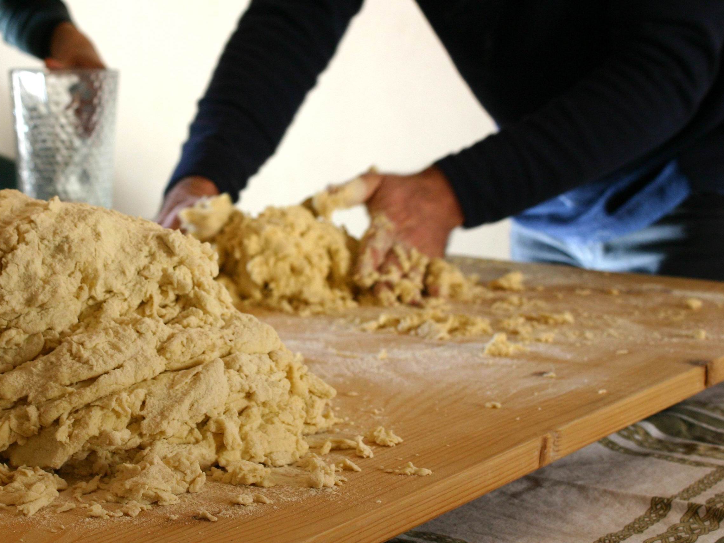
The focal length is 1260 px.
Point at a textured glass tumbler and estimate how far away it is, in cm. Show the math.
Position in the image: (65, 133)
Opposite edges: (57, 71), (74, 201)
Apparent size = sqrt((74 - 57)^2 + (201 - 71)^2) = 131 px
Real size ≈ 17.0 cm
Depth = focal length * real size / apparent size = 1260 * 17.0 / 131 = 163.5 cm
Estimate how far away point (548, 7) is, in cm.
143.6
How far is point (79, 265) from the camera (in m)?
0.911
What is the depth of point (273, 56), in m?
1.566
